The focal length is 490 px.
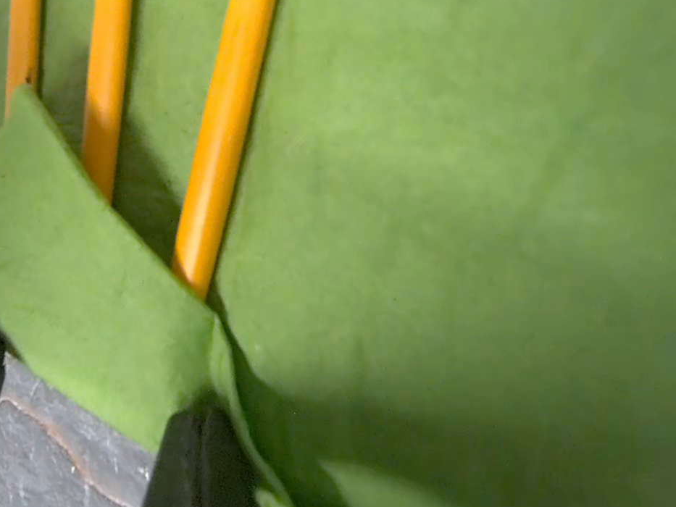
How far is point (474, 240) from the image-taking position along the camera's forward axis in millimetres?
73

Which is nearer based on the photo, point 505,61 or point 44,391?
point 505,61

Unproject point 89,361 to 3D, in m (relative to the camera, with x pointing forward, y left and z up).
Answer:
(0.100, 0.054, -0.022)

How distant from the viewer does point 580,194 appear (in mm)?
68

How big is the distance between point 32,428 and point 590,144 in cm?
14.1

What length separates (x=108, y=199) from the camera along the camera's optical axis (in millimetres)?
94

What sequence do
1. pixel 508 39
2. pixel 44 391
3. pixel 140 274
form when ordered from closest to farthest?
pixel 508 39 < pixel 140 274 < pixel 44 391

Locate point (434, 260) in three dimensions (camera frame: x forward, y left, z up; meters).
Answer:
(0.075, -0.012, 0.000)

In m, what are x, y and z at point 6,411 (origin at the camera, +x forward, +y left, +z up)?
(0.130, 0.096, -0.045)

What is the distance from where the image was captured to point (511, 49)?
6.7 centimetres

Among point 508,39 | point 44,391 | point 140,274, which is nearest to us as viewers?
point 508,39

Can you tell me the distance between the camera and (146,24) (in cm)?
8.4

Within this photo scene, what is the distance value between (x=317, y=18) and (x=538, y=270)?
44mm

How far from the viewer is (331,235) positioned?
8.0 cm

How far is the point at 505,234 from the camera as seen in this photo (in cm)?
7.2

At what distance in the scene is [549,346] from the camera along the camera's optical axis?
74 mm

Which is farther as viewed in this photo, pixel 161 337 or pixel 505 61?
pixel 161 337

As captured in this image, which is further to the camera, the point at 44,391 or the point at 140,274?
the point at 44,391

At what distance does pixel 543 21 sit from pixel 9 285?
11.1cm

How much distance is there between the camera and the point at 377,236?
0.08m

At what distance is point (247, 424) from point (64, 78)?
7.8 centimetres
